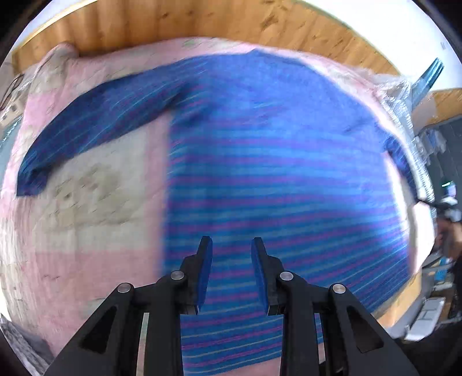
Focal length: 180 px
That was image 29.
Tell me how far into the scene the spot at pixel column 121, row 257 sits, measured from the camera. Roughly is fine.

21 cm

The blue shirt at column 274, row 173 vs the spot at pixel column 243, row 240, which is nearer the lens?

the spot at pixel column 243, row 240

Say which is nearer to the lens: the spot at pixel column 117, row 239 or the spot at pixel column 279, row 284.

the spot at pixel column 279, row 284

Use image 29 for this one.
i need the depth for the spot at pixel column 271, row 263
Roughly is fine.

9 cm

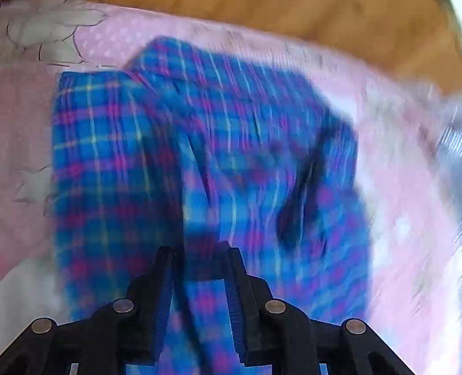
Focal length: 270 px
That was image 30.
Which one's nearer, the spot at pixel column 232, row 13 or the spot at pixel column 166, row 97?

the spot at pixel column 166, row 97

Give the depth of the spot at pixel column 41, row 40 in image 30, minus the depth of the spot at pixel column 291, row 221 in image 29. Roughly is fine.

-12 cm

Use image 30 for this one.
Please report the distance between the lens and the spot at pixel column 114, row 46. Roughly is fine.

17 cm

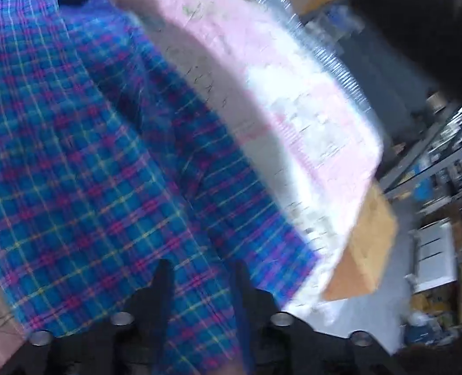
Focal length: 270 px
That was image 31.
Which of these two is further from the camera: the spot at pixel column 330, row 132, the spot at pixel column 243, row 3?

the spot at pixel column 243, row 3

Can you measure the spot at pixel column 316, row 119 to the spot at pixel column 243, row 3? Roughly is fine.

43 cm

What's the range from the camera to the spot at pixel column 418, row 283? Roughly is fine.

207 cm

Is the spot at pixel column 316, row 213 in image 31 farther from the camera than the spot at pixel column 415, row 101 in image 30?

nope

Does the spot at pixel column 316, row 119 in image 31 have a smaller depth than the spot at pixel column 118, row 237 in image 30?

nope

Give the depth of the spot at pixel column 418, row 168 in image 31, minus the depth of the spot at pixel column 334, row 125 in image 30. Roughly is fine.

124 cm

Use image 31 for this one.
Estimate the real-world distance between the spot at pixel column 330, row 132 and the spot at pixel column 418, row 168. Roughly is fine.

147 cm

